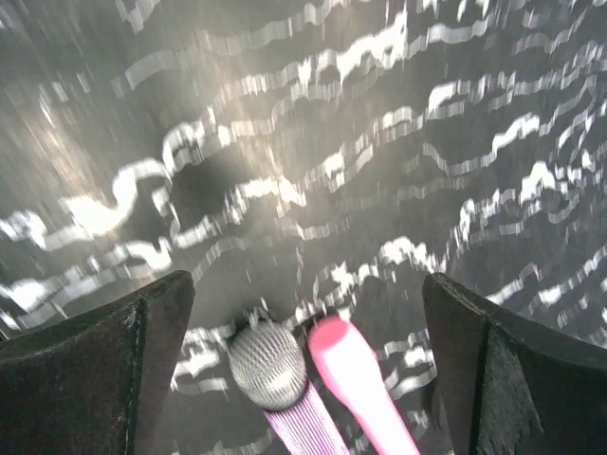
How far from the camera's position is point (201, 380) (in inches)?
12.18

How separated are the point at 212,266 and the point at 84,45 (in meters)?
0.153

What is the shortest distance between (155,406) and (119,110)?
0.621 ft

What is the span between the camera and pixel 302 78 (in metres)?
0.277

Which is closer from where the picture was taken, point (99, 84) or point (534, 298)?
point (99, 84)

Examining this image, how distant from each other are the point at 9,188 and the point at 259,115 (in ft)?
0.498

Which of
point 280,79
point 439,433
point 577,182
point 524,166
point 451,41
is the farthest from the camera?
point 439,433

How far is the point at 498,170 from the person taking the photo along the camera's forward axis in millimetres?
343

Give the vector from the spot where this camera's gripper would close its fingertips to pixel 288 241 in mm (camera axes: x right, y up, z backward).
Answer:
(-12, 9, -154)

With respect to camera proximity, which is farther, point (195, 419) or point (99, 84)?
point (195, 419)

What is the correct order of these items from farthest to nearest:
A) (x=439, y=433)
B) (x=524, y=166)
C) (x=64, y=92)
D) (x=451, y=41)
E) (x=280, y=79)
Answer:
(x=439, y=433)
(x=524, y=166)
(x=451, y=41)
(x=280, y=79)
(x=64, y=92)

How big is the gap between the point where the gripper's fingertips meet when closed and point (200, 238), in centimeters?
15.2

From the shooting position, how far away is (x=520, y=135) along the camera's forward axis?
1.122 feet

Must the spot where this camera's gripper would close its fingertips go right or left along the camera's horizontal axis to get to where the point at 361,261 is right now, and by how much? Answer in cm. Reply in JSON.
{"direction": "right", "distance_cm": 4.6}

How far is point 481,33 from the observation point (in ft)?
1.009

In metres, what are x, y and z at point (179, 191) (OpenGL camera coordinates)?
(-0.080, 0.023, -0.272)

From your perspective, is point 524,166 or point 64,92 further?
point 524,166

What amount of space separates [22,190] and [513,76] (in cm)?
35.8

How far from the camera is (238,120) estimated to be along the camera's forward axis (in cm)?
27.2

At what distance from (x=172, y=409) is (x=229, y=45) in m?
0.258

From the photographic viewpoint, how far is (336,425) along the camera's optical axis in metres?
0.357

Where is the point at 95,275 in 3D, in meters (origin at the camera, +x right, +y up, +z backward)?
(-0.133, -0.031, -0.269)

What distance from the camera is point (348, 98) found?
29.0cm

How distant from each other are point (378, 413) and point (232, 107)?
24.5 centimetres

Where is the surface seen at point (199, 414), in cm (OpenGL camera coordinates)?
(-7.9, -14.3, -31.6)

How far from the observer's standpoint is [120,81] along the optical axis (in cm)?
24.7

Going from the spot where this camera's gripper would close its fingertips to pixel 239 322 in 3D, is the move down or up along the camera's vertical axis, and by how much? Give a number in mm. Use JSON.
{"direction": "down", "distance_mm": 51}
